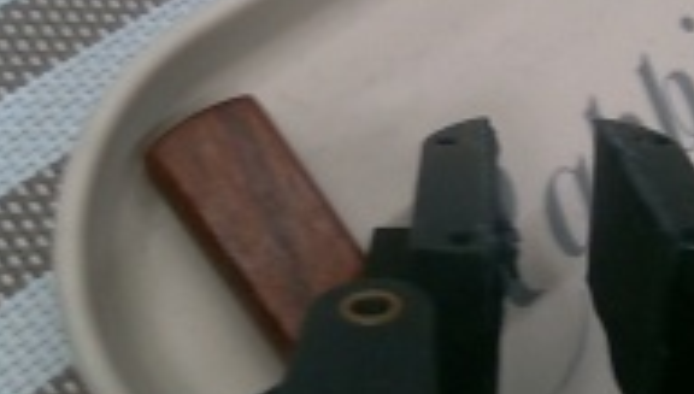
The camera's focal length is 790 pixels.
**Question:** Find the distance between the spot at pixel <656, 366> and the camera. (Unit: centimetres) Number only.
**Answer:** 7.2

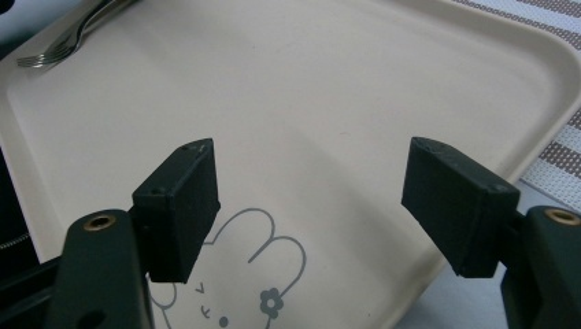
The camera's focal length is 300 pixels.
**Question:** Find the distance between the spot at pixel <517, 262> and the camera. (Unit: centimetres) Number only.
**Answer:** 6.4

